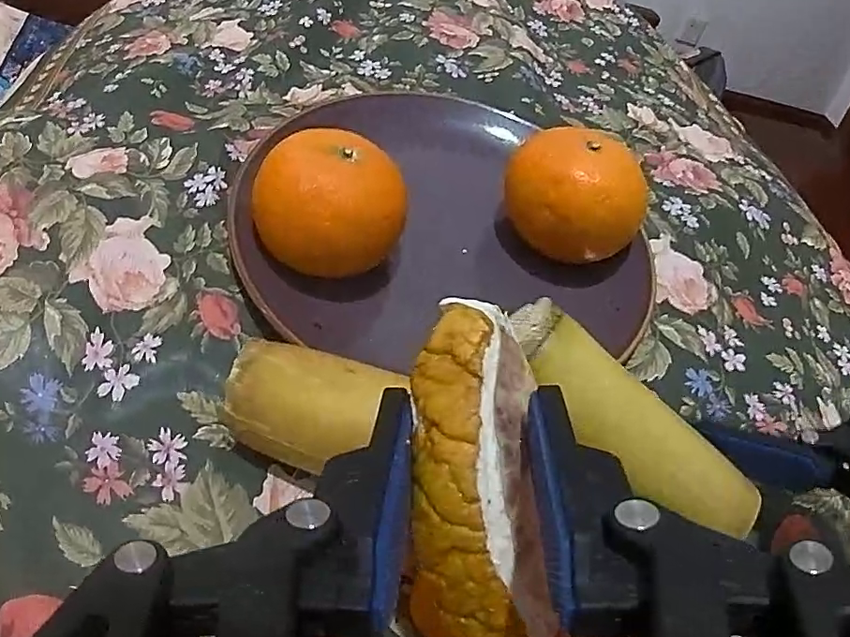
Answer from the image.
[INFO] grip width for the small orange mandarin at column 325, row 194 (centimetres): 6.1
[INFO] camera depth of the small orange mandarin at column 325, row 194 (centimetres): 20.4
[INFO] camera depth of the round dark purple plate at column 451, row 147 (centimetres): 30.8
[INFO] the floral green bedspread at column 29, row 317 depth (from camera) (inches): 6.5
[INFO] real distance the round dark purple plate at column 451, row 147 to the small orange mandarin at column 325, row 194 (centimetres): 11.8
